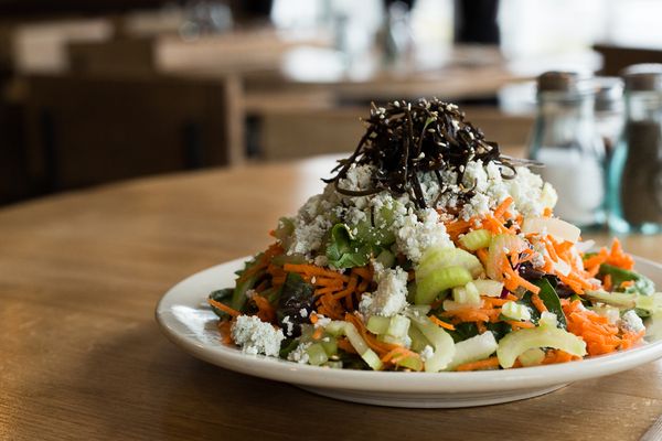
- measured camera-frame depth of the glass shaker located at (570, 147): 101.6cm
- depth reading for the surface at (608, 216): 102.1cm
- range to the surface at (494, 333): 68.1cm
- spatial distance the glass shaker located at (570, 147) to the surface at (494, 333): 35.9cm
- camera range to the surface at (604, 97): 100.9cm
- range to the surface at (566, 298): 71.5cm
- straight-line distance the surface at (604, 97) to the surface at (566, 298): 32.4cm
